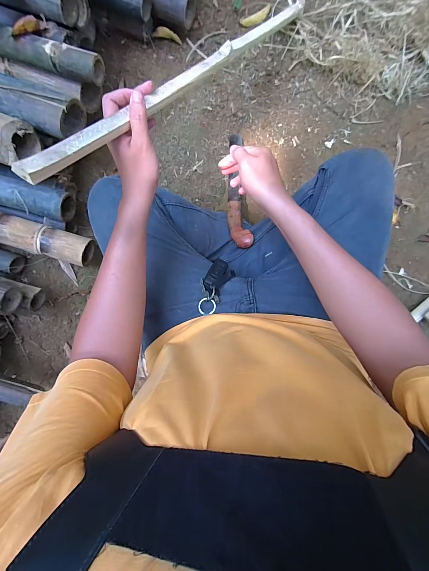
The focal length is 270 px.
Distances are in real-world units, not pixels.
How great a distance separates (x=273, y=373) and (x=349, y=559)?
165 mm

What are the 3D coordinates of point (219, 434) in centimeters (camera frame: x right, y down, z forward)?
(0.4, 11.8, 21.2)

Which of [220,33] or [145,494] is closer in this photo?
[145,494]

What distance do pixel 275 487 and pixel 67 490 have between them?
0.469 feet

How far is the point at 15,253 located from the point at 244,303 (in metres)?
0.711

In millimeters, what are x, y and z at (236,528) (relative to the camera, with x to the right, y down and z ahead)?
(13, 142, 157)

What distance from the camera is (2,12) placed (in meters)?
0.554

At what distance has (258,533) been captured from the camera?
15.4 cm

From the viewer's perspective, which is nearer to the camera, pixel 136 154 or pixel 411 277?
pixel 136 154

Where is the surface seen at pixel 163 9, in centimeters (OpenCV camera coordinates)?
(-12.9, -69.7, 67.8)

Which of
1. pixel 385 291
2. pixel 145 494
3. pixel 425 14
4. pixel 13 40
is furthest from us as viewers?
pixel 425 14

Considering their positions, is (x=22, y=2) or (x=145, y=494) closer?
(x=145, y=494)

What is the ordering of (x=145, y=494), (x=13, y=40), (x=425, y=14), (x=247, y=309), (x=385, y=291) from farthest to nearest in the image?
(x=425, y=14) → (x=13, y=40) → (x=247, y=309) → (x=385, y=291) → (x=145, y=494)

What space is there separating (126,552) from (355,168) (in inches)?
23.40

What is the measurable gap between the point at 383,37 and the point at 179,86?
690mm

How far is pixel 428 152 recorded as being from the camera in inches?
28.81

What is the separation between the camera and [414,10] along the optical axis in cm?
67.3

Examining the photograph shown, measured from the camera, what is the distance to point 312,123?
0.750 m

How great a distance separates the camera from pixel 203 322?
0.471 metres

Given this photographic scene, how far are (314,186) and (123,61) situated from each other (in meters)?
0.650

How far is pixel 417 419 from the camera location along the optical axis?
0.235 m

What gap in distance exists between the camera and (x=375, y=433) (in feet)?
0.647

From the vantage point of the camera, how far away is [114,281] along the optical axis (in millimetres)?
384
